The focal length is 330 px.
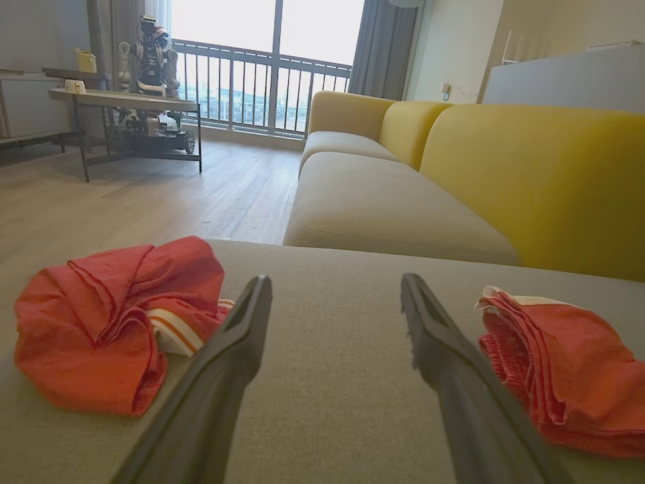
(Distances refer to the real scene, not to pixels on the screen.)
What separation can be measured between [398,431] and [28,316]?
298 mm

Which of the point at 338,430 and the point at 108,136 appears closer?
the point at 338,430

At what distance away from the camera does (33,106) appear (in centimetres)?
198.7

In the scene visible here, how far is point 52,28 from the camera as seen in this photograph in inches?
93.64

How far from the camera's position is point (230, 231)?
150.2 centimetres

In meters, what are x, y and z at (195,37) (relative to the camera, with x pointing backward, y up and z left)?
(-3.303, 2.091, 1.306)

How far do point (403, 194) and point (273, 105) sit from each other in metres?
2.940

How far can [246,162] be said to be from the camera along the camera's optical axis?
2728 mm

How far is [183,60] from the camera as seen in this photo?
3.360m

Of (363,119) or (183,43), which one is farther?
(183,43)

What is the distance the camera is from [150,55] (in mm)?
2385

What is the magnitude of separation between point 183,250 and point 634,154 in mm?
839

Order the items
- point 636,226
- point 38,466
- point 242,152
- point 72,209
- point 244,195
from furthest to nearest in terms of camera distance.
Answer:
point 242,152 → point 244,195 → point 72,209 → point 636,226 → point 38,466

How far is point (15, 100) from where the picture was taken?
6.118 ft

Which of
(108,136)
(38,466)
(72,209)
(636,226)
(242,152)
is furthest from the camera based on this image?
(242,152)

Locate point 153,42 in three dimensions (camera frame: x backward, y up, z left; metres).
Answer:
(-2.365, 1.464, 1.241)

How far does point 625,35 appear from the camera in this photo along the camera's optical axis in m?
1.117

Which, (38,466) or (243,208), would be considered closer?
(38,466)

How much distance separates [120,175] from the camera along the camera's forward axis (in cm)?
204.9

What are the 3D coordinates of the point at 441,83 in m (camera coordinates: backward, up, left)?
(-2.254, 1.122, -0.838)

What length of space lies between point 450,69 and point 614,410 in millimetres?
2357

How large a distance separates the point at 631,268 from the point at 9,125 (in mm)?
2838

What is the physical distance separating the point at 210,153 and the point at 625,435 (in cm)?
301.4
